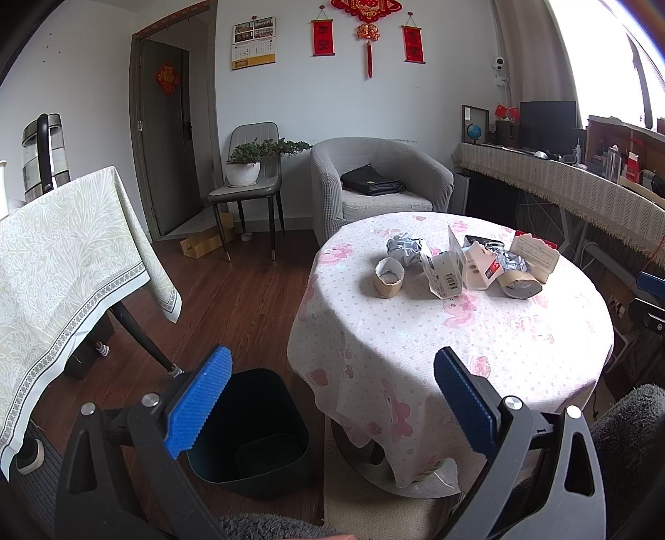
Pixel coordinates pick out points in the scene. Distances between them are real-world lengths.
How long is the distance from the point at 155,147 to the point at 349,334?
255.8cm

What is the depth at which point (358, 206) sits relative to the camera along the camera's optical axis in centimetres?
115.9

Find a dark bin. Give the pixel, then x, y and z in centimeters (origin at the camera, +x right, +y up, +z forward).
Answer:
(254, 432), at (-20.2, -41.6, 56.1)

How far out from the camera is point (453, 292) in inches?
10.73

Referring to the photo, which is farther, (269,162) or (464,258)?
(269,162)

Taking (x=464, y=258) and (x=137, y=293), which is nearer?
(x=464, y=258)

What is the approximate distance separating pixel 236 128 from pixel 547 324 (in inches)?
74.78

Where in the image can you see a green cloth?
(62, 266)

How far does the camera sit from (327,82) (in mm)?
1350

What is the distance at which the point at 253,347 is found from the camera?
90.0 centimetres

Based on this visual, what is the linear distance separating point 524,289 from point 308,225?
5.558ft

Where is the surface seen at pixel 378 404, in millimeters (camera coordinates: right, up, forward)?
(48, -128, 228)

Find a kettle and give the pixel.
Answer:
(44, 158)

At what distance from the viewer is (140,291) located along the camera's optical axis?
4.072ft

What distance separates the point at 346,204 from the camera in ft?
3.798

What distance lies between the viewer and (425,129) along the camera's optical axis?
1.494 m

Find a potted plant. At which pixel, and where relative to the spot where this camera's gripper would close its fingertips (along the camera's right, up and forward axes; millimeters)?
(249, 166), offset (-465, 665, 1203)

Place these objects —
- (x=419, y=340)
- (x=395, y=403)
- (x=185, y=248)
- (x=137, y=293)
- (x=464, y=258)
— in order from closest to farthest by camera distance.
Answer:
(x=395, y=403), (x=419, y=340), (x=464, y=258), (x=137, y=293), (x=185, y=248)

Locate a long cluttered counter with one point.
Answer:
(582, 187)

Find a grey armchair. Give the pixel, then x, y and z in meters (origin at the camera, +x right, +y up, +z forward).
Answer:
[382,153], at (0.333, 0.775, 1.479)

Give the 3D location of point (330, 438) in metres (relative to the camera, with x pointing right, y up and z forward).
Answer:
(0.001, -0.437, 0.583)

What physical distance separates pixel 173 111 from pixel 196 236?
1.529 m

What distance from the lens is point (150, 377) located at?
2.417 ft
